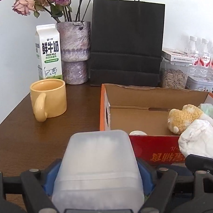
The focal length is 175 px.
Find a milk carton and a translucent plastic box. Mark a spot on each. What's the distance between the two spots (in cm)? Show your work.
Milk carton: at (49, 53), depth ≈ 54.0 cm
Translucent plastic box: at (99, 168), depth ≈ 10.6 cm
Difference across the image ≈ 30.3 cm
Depth difference = 54.0 − 10.6 = 43.4 cm
Straight-line distance = √(difference across the image² + depth difference²) = √(30.3² + 43.4²) = 52.9 cm
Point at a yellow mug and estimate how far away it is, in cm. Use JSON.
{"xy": [49, 100], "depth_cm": 41.4}
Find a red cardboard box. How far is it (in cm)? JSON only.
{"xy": [159, 156], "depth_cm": 28.5}
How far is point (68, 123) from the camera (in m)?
0.421
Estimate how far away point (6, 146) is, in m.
0.339
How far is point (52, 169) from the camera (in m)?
0.110
